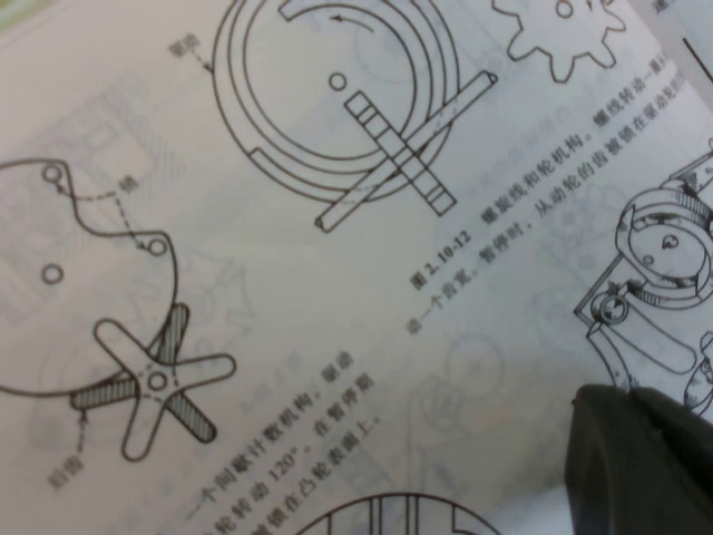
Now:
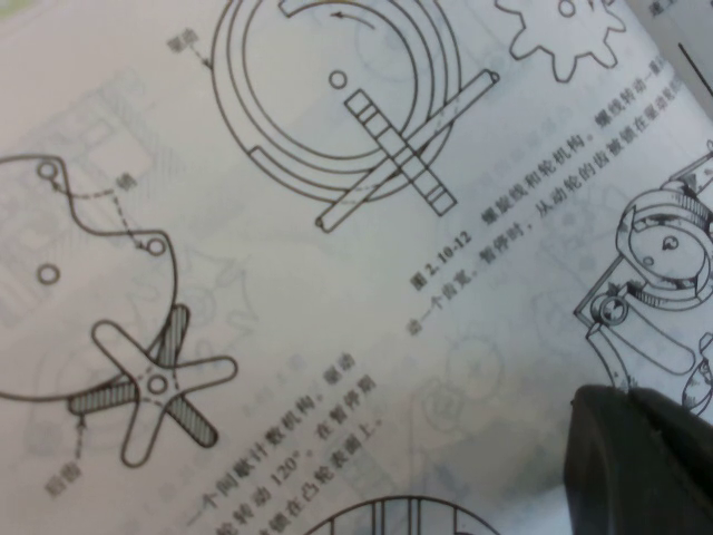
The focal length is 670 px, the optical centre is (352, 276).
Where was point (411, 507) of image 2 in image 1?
[409, 504]
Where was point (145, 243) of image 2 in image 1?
[146, 244]
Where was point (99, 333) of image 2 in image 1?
[101, 331]
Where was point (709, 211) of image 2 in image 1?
[709, 209]
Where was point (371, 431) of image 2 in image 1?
[369, 429]
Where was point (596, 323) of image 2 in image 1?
[597, 322]
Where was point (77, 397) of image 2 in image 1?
[79, 393]
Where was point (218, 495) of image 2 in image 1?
[217, 489]
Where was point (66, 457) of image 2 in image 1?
[68, 451]
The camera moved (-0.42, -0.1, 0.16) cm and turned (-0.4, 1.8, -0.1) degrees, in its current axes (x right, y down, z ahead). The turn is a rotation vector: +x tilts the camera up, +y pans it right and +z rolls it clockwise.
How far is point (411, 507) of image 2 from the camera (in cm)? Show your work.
In image 1: (409, 504)
Lens distortion: small
With the camera's turn undone = (409, 504) rotated by (0.4, -1.8, 0.1) degrees = (387, 498)
Parallax in x = 387 − 411 = -24 px
Pixels from centre = 387 − 352 = 35 px
Depth = (focal length × move right − pixels from centre × move ahead) ÷ parallax = (670 × (-0.42) − 35 × 0.16) ÷ (-24) = (-281.4 − 5.6) ÷ (-24) = -287 ÷ (-24) = 12.0 cm
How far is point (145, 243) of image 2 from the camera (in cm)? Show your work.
In image 1: (146, 244)
Lens distortion: small
With the camera's turn undone = (146, 244) rotated by (0.4, -1.8, 0.1) degrees = (123, 239)
Parallax in x = 123 − 145 = -22 px
Pixels from centre = 123 − 352 = -229 px
Depth = (focal length × move right − pixels from centre × move ahead) ÷ parallax = (670 × (-0.42) − (-229) × 0.16) ÷ (-22) = (-281.4 − (-36.64)) ÷ (-22) = -244.76 ÷ (-22) = 11.1 cm
